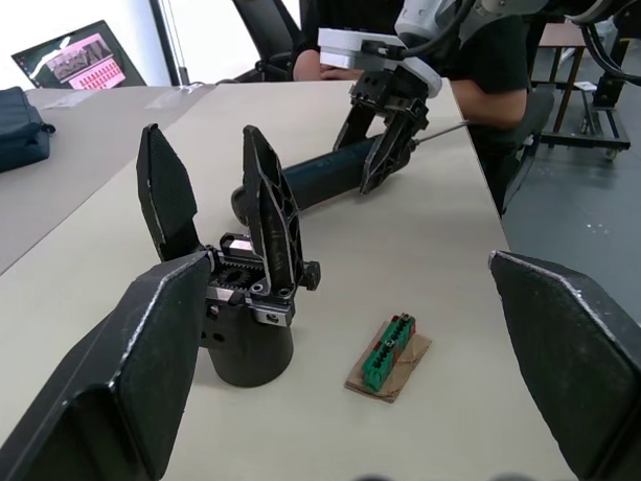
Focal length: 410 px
**Question:** Find the depth of point [430, 20]. Answer in m.
**Answer:** 0.318

**Question:** depth of point [437, 42] relative to point [266, 312], how much more
Answer in m.
**Answer:** 0.130

**Question:** Tell me if point [430, 340] is nearer to the camera than 0.2 meters. Return a boolean.
**Answer:** false

**Question:** What's the camera's distance to point [454, 182]? Answer in m.
**Answer:** 0.384

